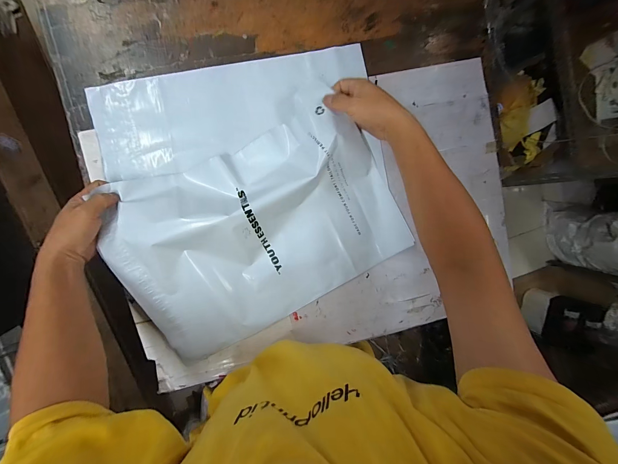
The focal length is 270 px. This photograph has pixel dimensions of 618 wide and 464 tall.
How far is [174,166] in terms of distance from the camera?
0.449 meters

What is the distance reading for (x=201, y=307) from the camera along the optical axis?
0.470m

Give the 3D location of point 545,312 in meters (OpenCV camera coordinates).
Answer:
(1.198, 0.409, 1.357)

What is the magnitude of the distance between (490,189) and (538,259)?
141.5cm

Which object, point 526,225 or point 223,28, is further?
point 526,225

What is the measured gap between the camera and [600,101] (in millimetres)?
993

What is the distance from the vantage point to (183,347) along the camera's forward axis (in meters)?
0.472

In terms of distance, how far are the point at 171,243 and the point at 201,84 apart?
273 mm

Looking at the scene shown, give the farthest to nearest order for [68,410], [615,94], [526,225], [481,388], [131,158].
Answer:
[526,225] → [615,94] → [131,158] → [68,410] → [481,388]

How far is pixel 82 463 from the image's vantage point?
0.251m

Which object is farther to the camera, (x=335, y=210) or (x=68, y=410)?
(x=335, y=210)

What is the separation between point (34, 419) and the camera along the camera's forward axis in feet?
0.912

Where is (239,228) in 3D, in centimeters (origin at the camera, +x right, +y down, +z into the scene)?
(-10.9, -0.6, 42.0)

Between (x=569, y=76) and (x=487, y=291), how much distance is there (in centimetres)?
122.8

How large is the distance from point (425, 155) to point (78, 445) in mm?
500

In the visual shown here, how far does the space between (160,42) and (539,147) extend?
1.541 meters

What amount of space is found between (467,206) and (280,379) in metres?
0.331

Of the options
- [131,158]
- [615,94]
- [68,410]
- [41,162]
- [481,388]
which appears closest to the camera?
[481,388]

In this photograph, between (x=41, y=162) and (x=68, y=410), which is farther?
(x=41, y=162)

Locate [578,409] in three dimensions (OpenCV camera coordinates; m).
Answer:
(0.198, 0.130, 0.197)

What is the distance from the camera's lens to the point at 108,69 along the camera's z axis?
1.446ft

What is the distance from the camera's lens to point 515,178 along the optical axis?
128.4 centimetres

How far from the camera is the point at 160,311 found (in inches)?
17.87
